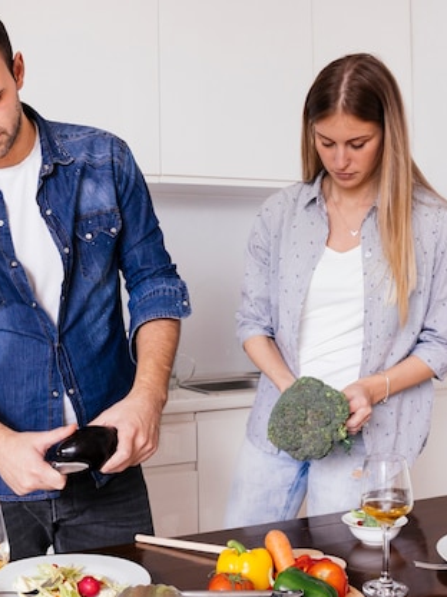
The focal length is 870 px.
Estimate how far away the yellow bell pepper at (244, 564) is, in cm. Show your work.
Opposite edges: (217, 557), (273, 572)
Real size ≈ 7.7 cm
Size in the image = sqrt((273 - 217)^2 + (572 - 557)^2) = 58 px
Depth = focal length * real size / size in the image = 870 * 7.7 / 58 = 115.5 cm
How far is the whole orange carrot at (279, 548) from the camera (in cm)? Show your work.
Opposite edges: (271, 530), (287, 568)
Real size ≈ 5.7 cm
Size in the image = sqrt((287 - 271)^2 + (568 - 530)^2) = 41 px
Depth = focal length * real size / size in the image = 870 * 5.7 / 41 = 121.0 cm
